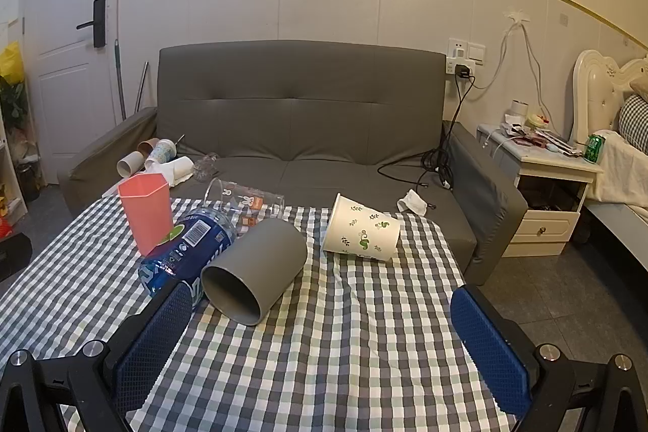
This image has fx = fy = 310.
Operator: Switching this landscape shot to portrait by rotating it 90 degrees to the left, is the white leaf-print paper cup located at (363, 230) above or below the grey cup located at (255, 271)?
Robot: above
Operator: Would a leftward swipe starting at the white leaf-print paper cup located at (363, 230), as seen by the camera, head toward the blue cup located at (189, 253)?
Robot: yes
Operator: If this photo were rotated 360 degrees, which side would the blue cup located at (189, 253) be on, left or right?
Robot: left
